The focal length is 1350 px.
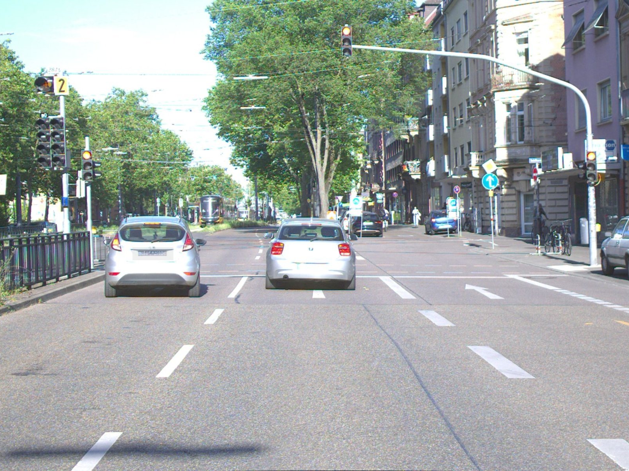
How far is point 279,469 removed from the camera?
8.07 meters

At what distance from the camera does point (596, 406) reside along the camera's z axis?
421 inches

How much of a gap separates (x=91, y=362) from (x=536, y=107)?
58058 millimetres

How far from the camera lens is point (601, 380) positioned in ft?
40.7

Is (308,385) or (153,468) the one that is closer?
(153,468)

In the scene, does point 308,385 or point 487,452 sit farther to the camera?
point 308,385

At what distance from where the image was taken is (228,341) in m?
15.7

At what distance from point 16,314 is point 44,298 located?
2153 mm

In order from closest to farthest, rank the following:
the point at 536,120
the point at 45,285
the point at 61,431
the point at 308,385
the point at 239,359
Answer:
the point at 61,431, the point at 308,385, the point at 239,359, the point at 45,285, the point at 536,120

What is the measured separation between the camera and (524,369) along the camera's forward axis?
13.1m

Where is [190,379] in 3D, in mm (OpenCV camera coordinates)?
(-1130, 1299, 12253)

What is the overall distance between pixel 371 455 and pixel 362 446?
0.87 ft

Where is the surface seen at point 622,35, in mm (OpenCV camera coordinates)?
(10957, -7068, 47760)

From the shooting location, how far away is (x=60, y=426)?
31.4ft

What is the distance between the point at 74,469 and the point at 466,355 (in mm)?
6985

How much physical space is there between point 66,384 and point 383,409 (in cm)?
301

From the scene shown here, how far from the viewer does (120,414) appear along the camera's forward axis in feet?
33.3

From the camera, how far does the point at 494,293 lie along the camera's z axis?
25.4m

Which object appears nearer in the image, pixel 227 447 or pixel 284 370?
pixel 227 447

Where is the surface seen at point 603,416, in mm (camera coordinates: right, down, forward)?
(2201, 1370, 10234)

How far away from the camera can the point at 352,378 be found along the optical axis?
12268 millimetres

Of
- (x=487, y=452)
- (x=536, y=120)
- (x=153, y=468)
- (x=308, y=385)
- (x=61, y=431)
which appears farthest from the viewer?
(x=536, y=120)

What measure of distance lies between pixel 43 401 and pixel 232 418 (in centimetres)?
172
